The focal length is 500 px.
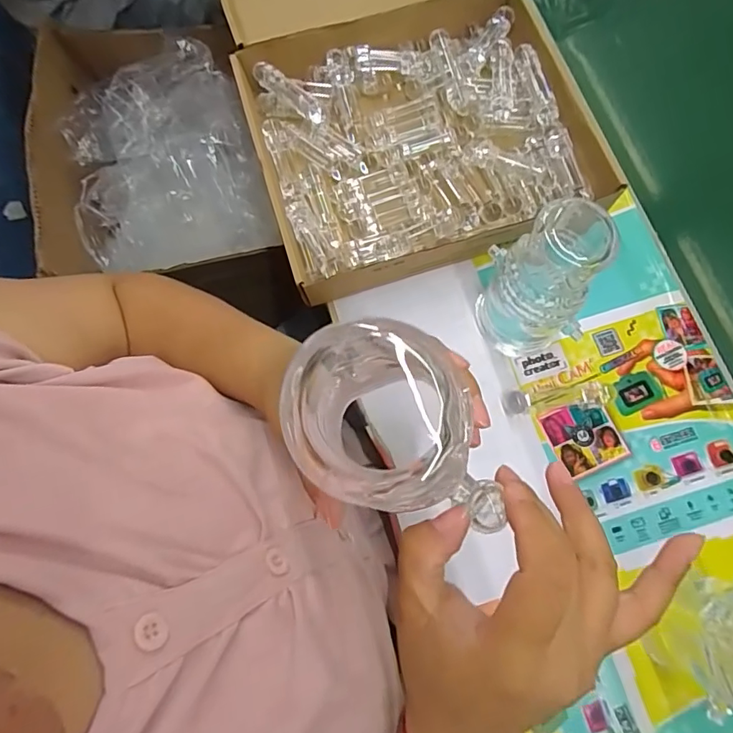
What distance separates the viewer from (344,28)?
1.672 feet

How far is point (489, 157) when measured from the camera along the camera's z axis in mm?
486

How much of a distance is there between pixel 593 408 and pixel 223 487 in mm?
328

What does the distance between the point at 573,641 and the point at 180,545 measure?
0.183 metres

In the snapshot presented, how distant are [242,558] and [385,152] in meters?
0.407

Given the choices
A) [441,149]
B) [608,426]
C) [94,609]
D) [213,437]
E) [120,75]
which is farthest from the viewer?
[120,75]

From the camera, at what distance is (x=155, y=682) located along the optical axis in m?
0.219

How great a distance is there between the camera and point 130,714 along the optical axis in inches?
8.19

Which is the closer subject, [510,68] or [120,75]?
[510,68]

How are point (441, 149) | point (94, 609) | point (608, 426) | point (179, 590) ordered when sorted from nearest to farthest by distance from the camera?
point (94, 609) < point (179, 590) < point (608, 426) < point (441, 149)

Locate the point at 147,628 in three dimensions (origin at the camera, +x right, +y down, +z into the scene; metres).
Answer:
(-0.095, 0.113, 0.226)

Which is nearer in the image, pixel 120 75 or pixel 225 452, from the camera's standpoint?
pixel 225 452

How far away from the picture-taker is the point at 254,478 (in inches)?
11.89

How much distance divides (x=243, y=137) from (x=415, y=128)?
29.8cm

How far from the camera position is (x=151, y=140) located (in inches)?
30.83

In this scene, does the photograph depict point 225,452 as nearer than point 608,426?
Yes

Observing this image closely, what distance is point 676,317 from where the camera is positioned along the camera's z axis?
462 mm

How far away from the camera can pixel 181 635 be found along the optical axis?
0.766 feet

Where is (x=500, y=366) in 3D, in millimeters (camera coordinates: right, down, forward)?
(126, -1, 465)

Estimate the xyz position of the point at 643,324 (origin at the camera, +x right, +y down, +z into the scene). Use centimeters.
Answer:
(26.4, -4.1, 46.4)

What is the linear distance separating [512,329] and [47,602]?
36.9 centimetres

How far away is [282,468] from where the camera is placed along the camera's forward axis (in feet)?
1.053

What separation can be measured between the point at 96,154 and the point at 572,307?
747 millimetres
